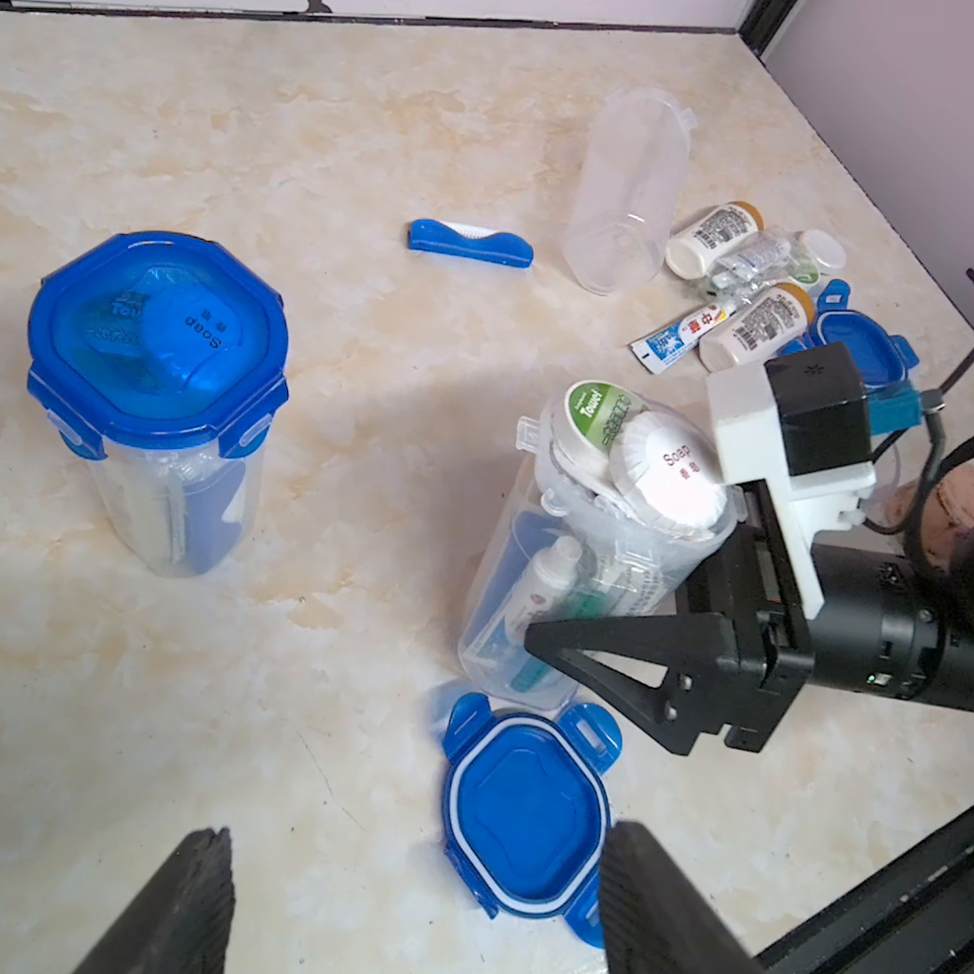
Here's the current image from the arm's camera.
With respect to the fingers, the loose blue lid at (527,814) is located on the right.
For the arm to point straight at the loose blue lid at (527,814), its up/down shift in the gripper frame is 7.7 inches down.
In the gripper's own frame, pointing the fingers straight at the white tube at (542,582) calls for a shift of 2.1 inches to the right and 2.4 inches down.
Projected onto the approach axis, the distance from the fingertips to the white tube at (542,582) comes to 6.2 inches.
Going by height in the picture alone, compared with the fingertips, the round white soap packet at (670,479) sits higher.
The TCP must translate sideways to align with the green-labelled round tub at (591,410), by 2.8 inches to the right.
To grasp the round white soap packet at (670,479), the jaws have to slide right.
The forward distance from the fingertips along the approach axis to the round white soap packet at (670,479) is 5.9 inches.
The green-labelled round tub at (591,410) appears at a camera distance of 10.1 inches.
